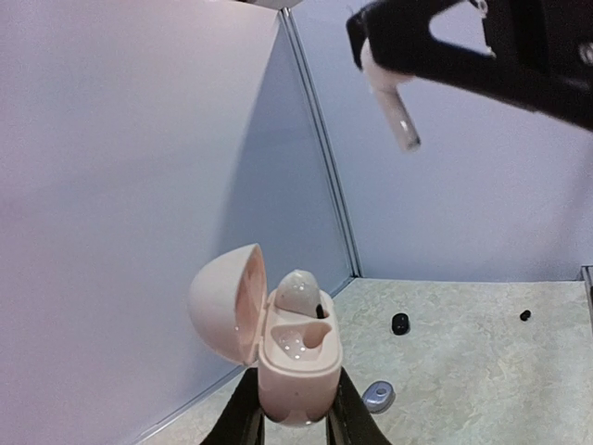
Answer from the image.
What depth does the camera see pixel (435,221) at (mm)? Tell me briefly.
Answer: From where the picture was taken, pixel (435,221) is about 841 mm away.
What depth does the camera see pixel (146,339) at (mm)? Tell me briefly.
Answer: From where the picture was taken, pixel (146,339) is about 558 mm away.
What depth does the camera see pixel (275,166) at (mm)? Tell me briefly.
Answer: From where the picture was taken, pixel (275,166) is about 854 mm away.
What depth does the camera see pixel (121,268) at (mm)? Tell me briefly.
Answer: From where the picture was taken, pixel (121,268) is about 539 mm away.
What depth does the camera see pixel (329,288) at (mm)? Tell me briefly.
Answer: From where the picture was taken, pixel (329,288) is about 978 mm away.
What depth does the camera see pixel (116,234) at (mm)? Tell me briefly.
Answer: From where the picture was taken, pixel (116,234) is about 538 mm away.
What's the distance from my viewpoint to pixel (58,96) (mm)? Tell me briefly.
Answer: Along the camera's viewing axis, pixel (58,96) is 451 mm out.
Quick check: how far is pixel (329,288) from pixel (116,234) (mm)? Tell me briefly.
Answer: As the crow flies, pixel (329,288) to pixel (116,234) is 658 mm.
